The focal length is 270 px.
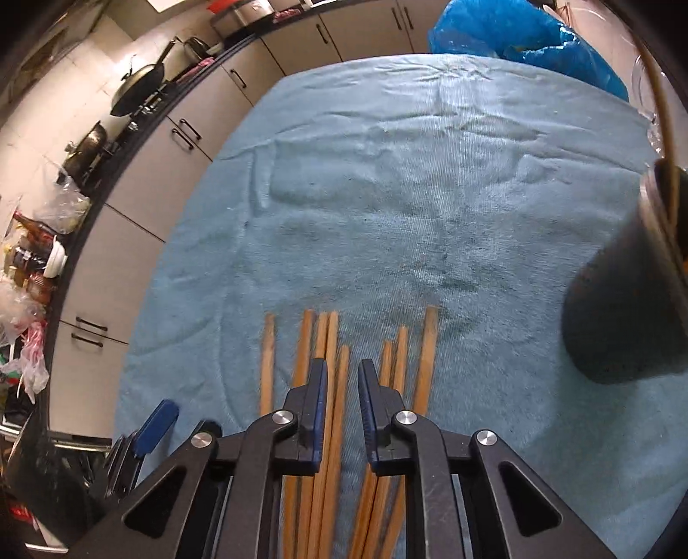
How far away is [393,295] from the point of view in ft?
0.506

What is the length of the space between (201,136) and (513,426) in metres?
1.187

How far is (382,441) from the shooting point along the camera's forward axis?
0.240 ft

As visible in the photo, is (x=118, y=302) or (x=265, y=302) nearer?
(x=265, y=302)

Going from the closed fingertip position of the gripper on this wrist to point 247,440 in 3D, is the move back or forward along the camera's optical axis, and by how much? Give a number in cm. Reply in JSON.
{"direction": "back", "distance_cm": 6.2}

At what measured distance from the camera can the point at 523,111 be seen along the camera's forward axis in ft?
0.536

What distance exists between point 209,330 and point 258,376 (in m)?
0.065

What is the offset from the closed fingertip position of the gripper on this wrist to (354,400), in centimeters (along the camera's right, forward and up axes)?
(0.8, 1.3, -2.2)

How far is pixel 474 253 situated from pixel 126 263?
954mm

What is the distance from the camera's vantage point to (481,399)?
118 millimetres

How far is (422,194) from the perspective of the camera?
17.1 cm

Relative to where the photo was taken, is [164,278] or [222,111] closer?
[164,278]

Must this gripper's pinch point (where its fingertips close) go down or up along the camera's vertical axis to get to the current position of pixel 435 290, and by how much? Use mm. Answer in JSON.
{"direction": "up", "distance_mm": 40}

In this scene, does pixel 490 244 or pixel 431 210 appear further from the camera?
pixel 431 210

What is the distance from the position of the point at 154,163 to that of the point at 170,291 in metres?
0.789

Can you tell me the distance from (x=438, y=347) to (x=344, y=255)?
86 mm

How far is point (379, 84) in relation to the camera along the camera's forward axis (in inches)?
9.58

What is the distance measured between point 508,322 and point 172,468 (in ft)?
0.537

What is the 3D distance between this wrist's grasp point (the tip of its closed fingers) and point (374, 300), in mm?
49

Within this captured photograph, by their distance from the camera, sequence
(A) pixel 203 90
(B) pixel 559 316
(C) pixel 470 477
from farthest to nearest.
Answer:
(A) pixel 203 90, (B) pixel 559 316, (C) pixel 470 477

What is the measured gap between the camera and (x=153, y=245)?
0.755 m

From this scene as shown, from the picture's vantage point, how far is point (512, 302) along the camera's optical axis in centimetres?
12.7

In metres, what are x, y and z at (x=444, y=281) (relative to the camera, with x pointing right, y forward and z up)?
(0.062, 0.146, 0.009)

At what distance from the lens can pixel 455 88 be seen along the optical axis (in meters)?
0.201

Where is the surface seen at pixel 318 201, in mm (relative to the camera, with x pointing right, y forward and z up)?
(-16, 201, 76)

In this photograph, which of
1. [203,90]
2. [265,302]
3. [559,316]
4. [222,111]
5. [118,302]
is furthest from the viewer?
[222,111]

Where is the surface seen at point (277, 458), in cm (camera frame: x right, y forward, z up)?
(-1.8, 6.6, -4.8)
